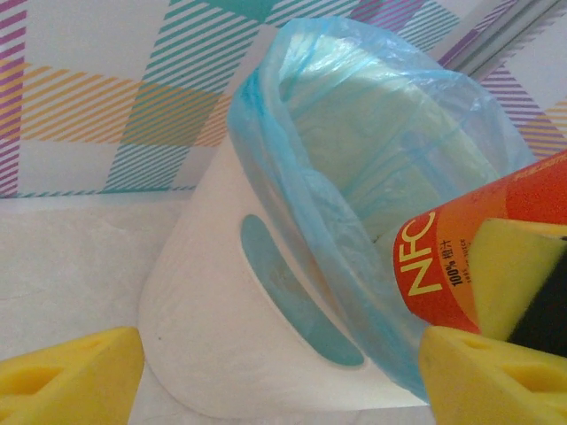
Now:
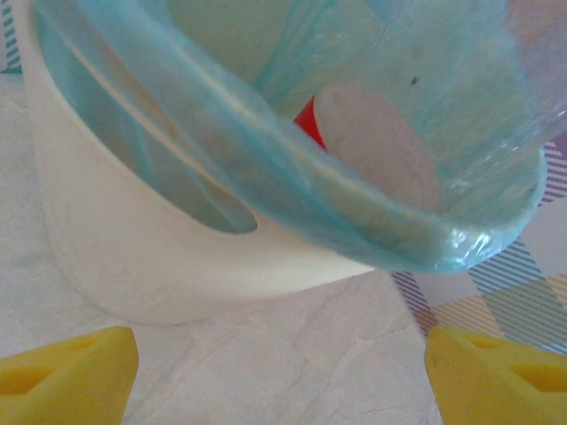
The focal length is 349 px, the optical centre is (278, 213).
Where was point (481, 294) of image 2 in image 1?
hidden
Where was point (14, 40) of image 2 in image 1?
[115, 172]
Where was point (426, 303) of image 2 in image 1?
hidden
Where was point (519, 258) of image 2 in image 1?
hidden
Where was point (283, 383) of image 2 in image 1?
out of view
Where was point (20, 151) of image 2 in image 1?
[109, 267]
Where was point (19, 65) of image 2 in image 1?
[112, 188]
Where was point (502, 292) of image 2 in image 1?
hidden
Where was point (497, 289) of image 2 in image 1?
hidden
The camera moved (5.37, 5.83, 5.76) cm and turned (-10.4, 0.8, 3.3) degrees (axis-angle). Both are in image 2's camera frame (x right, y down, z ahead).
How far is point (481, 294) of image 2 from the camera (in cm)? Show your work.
Match in image 1: hidden, so can't triangulate
Estimated depth: about 51.1 cm
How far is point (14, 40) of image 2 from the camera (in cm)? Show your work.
Match in image 1: (115, 172)
Lens distortion: small
Without the rotation = (115, 172) rotated by (10.4, -0.8, -3.3) degrees = (99, 115)
Shift in x = 99 - 14 = 85 px
Pixels from centre = 99 - 278 = -179 px
Depth = (focal length * move right - pixels from centre * move ahead) / shift = (349 * 5.37 - (-179) * 5.76) / 85 = (1874.13 - (-1031.04)) / 85 = 2905.17 / 85 = 34.2 cm
